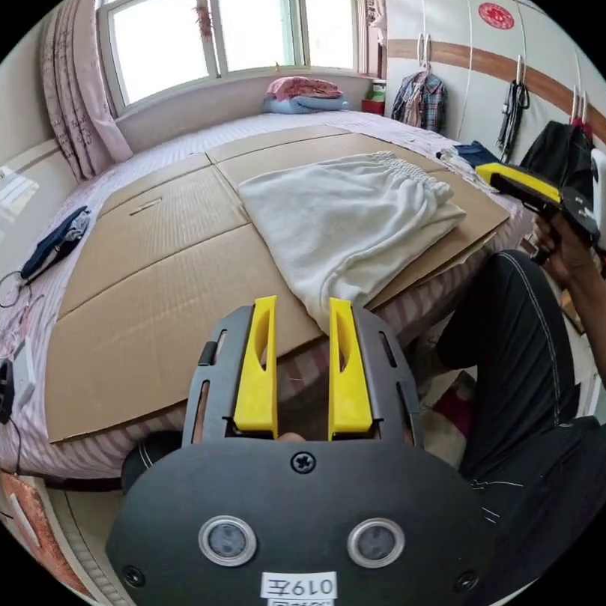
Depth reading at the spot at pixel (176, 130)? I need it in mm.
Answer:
The spot at pixel (176, 130) sits about 1580 millimetres away.
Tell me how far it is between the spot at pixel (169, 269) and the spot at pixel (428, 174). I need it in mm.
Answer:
Approximately 867 millimetres.
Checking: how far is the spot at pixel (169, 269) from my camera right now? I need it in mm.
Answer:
Depth: 389 millimetres.
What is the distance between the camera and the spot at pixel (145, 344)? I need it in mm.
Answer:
I'd estimate 295 millimetres.
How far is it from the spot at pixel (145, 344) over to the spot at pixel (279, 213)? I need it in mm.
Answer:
Roughly 341 millimetres.
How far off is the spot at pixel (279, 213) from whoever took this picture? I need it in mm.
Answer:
That's 383 millimetres.
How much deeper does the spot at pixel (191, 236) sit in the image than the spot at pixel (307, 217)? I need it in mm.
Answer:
Estimated 78 millimetres.
